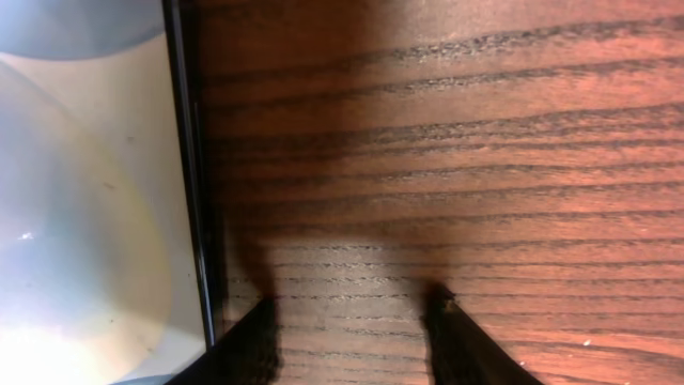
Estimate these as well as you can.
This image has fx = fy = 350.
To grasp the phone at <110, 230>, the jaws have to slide left.
